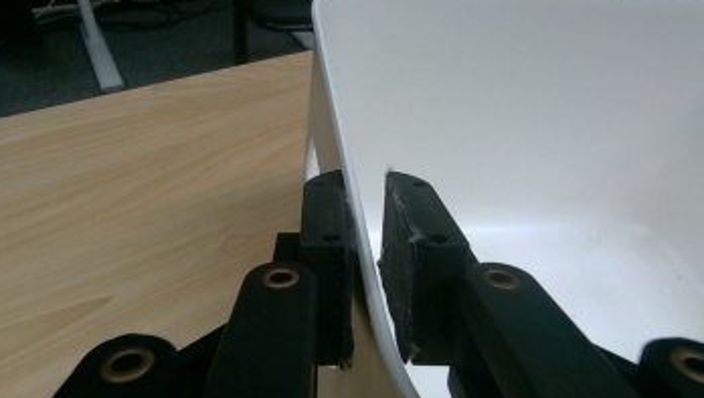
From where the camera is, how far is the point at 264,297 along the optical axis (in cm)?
6.7

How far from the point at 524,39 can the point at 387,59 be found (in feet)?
0.23

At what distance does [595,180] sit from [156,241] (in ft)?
0.88

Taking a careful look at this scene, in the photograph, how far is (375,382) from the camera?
0.243ft

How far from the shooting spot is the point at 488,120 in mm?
240

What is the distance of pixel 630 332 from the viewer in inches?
9.31

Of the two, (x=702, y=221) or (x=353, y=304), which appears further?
(x=702, y=221)

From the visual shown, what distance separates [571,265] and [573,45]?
12.3cm

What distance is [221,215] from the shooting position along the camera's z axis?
275 mm

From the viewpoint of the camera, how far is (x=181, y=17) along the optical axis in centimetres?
177.9

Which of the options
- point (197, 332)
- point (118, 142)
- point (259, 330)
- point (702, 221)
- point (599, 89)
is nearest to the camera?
point (259, 330)

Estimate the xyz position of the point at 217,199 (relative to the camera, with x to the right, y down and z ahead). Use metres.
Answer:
(-0.089, 0.000, 0.284)

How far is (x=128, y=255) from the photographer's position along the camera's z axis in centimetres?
24.4

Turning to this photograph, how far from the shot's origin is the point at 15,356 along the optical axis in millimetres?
197

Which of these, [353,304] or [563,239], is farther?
[563,239]

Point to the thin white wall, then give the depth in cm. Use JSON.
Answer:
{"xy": [551, 106], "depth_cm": 24.2}

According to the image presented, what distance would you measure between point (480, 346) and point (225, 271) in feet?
0.66

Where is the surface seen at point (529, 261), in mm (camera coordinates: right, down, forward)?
(102, 36, 261)
